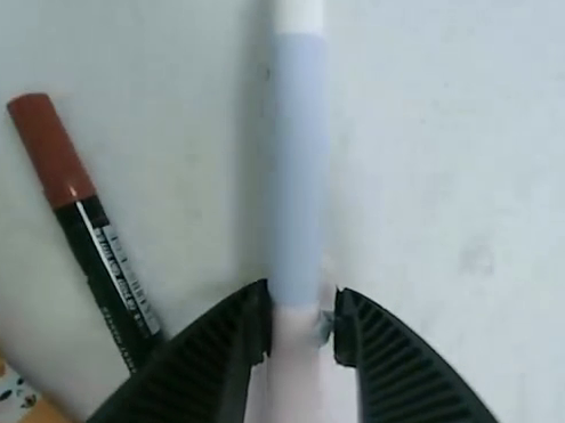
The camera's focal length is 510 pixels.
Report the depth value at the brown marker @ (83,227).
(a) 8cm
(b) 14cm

(b) 14cm

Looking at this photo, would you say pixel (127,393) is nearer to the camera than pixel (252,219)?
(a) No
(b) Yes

(b) Yes

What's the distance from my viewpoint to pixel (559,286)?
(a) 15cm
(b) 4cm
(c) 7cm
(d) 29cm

(a) 15cm

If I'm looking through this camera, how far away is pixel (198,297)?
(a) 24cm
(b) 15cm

(b) 15cm

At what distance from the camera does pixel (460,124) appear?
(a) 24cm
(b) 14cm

(b) 14cm

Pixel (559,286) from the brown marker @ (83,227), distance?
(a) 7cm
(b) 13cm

(b) 13cm

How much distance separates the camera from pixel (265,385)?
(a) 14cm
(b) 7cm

(a) 14cm

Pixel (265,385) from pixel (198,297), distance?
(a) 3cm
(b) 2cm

(a) 3cm

